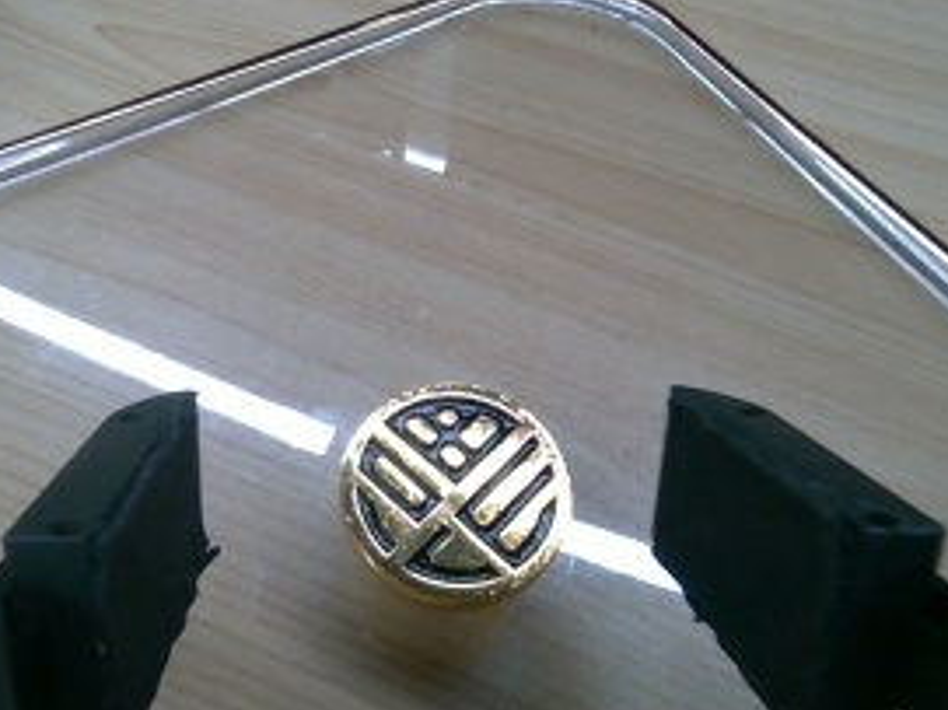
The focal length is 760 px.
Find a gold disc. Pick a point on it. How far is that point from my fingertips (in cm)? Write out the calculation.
Where the fingertips would meet: pixel (426, 428), depth ≈ 11.2 cm
Gold disc: pixel (456, 494), depth ≈ 11.1 cm
Forward = object depth − fingertip depth = 11.1 − 11.2 = -0.1 cm
Right of the fingertips ≈ 0.4 cm
Down from the fingertips ≈ 1.0 cm
Distance = √(forward² + right² + down²) = √((-0.1)² + 0.4² + 1.0²) = 1.1 cm
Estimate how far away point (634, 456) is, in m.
0.143
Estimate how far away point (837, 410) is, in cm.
14.8
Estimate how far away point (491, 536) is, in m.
0.108
